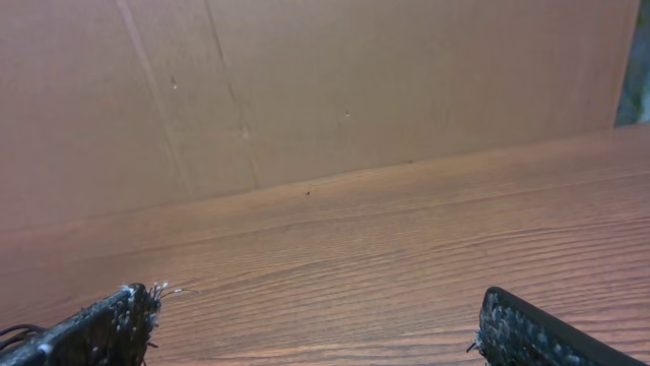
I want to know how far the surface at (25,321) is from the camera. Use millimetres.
That's 418 millimeters.
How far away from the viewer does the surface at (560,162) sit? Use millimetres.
I'd say 509 millimeters.
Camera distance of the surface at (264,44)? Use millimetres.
The depth is 551 millimeters.
